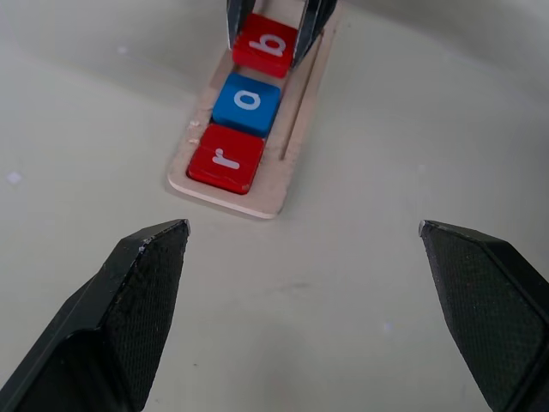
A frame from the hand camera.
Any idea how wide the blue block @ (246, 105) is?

3.0 centimeters

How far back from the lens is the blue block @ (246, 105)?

17.4 centimeters

